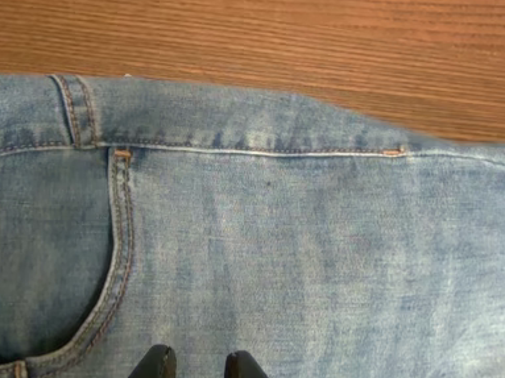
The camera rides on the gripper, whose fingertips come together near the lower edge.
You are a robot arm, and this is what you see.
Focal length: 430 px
After going 3 inches forward, am I still short of the jeans located at (x=91, y=219)? (Y/N) Y.
State the lateral offset of the jeans located at (x=91, y=219) with respect to the gripper tips. Report lengths in inches. Number only. Count right as positive. -2.3
